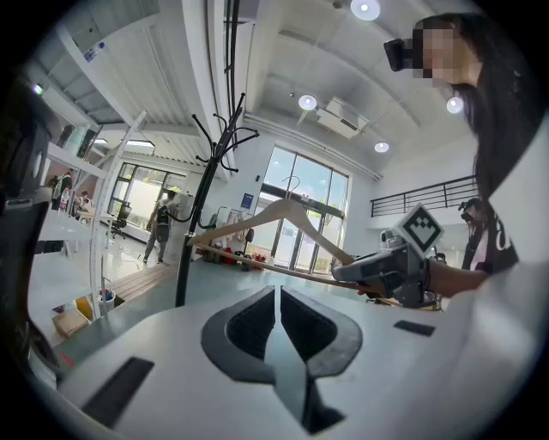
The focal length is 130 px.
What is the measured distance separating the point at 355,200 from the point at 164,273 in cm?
641.2

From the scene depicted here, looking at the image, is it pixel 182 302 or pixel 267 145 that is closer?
pixel 182 302

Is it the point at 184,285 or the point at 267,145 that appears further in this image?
the point at 267,145

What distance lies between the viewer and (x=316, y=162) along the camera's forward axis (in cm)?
482.2

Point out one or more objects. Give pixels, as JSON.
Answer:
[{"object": "hanger", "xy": [283, 210]}]

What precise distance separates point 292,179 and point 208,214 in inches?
119.43

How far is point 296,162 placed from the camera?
15.041 ft

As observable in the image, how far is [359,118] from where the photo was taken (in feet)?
10.042

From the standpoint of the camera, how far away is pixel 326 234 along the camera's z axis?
4.772 meters

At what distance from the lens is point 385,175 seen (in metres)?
4.549

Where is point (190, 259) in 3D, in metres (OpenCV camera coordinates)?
(-0.416, 0.188, 0.545)

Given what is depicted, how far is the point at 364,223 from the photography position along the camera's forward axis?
16.078 ft

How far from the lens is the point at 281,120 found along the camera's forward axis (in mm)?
3934

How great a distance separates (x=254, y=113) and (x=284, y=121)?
1095mm

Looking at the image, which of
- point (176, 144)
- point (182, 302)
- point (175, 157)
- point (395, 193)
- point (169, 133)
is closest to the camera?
point (182, 302)

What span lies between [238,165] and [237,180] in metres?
0.534

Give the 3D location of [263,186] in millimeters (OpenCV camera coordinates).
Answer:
(-413, -1121, 4161)

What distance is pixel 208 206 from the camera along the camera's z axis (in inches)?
141.34
